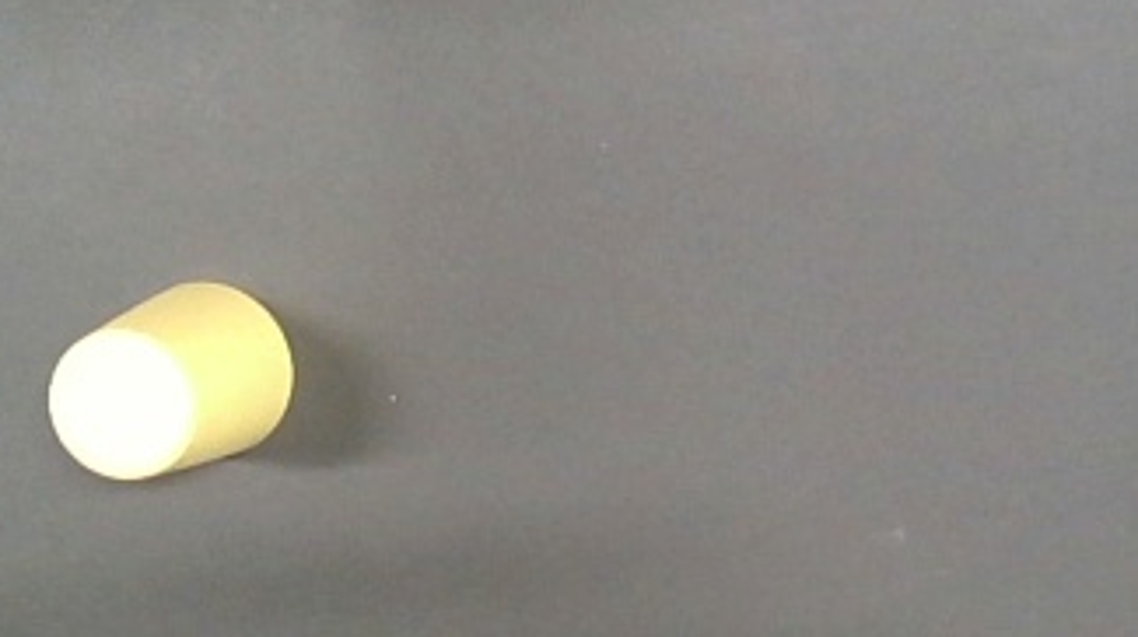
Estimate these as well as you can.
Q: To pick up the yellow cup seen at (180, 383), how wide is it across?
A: Looks like 6.5 centimetres.
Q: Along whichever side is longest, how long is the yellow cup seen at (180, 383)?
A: Approximately 9.9 centimetres.
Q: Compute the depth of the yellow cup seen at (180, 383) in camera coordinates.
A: Roughly 50.1 centimetres from the viewpoint.
